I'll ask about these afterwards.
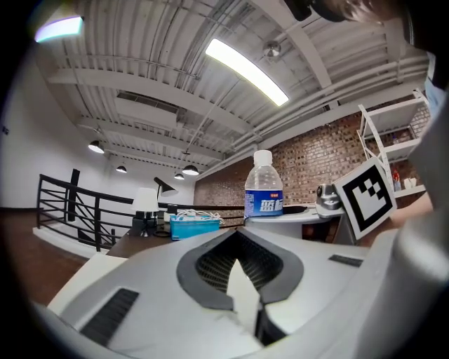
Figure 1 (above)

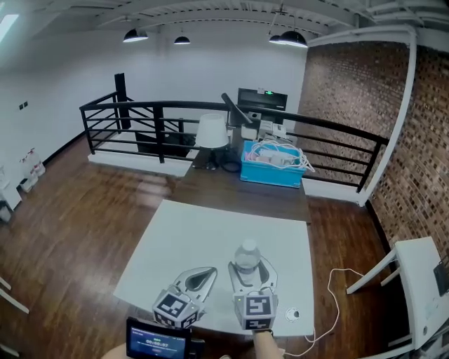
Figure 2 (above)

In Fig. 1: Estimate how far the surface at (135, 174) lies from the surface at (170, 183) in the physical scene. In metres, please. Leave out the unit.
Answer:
1.75
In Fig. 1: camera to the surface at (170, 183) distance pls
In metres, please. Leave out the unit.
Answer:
4.81
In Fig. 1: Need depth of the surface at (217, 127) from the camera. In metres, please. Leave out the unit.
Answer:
2.63
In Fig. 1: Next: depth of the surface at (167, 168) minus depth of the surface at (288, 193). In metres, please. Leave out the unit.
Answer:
2.96
